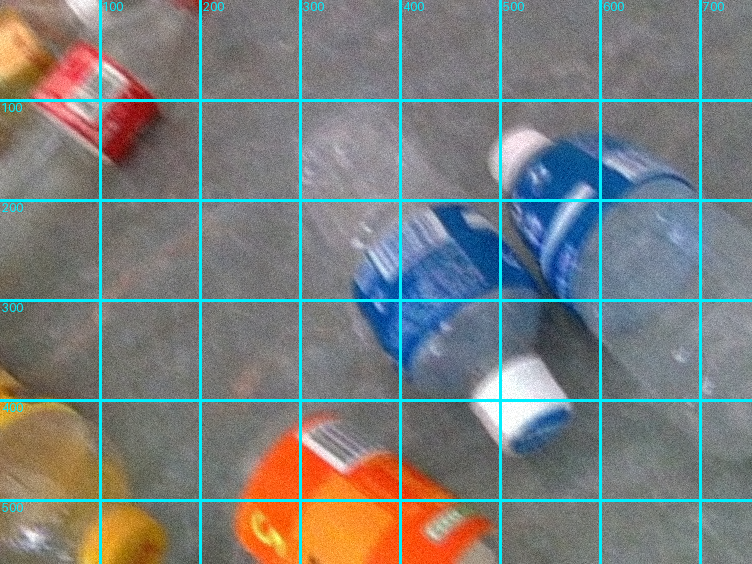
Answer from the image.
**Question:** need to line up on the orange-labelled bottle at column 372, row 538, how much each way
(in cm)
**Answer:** left: 0.6, down: 14.3

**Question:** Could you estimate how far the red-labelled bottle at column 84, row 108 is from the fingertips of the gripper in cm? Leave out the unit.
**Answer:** 41.2

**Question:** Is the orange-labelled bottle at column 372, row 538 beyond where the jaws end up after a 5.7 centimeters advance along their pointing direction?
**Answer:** yes

